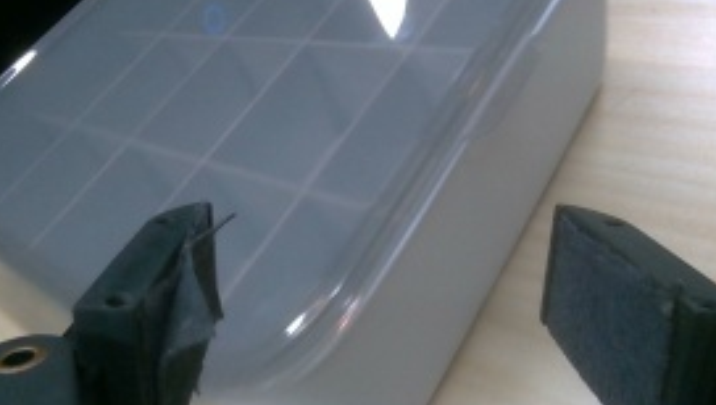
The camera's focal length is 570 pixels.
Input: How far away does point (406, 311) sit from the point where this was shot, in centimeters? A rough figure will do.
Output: Around 16 cm.
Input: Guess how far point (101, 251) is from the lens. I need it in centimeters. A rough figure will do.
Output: Around 21 cm.
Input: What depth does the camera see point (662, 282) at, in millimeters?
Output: Around 74 mm.
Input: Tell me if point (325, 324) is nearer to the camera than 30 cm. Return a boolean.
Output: True
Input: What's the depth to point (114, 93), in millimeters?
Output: Around 285 mm.
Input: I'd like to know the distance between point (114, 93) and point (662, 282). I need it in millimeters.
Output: Around 274 mm.
